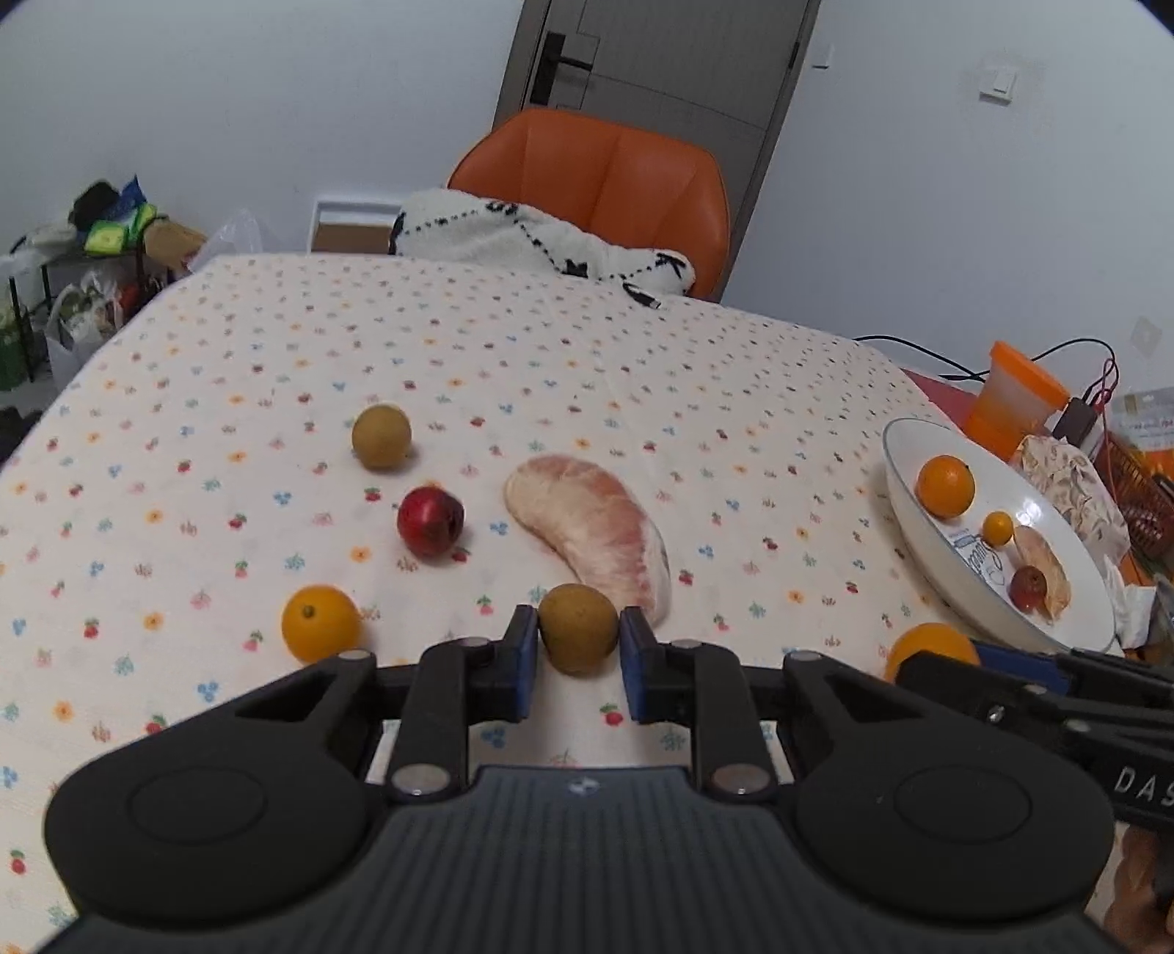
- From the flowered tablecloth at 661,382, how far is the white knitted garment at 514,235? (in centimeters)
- That's roughly 51.9 cm.
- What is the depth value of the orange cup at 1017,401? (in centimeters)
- That's 39.7 cm.
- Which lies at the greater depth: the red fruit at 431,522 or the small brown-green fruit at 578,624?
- That's the red fruit.
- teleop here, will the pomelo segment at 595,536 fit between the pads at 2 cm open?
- No.
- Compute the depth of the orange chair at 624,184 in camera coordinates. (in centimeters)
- I'd say 81.8 cm.
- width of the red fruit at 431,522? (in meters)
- I'd say 0.024 m.
